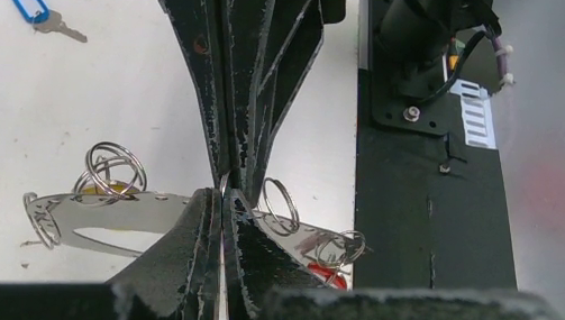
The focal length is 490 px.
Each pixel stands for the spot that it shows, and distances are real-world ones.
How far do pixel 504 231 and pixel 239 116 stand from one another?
0.334 metres

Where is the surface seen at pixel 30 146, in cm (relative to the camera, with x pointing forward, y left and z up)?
(36.3, 19.7, 1.0)

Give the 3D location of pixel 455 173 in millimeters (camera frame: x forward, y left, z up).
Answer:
(434, -146, -11)

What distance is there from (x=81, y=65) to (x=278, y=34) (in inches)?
11.49

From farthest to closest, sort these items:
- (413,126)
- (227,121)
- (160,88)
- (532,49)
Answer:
(532,49), (413,126), (160,88), (227,121)

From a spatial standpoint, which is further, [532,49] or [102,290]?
[532,49]

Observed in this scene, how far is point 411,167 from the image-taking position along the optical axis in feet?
1.406

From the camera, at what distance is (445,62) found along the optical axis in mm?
481

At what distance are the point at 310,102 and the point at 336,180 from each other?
76 millimetres

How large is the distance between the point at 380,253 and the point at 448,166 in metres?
0.104

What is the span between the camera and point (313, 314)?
0.034 m

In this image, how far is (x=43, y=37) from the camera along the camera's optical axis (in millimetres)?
410

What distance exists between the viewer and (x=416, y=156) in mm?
435

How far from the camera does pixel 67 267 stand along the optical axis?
12.98 inches

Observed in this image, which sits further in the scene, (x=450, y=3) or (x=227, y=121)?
(x=450, y=3)

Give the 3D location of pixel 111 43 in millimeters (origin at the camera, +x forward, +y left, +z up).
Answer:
(422, 154, 105)

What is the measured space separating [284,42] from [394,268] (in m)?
0.256

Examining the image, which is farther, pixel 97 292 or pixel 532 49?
pixel 532 49

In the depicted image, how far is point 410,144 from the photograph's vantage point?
0.440 metres

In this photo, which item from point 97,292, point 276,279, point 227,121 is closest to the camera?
point 97,292

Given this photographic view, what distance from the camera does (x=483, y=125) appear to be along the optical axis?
46.7 cm

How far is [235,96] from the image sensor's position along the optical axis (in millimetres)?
152
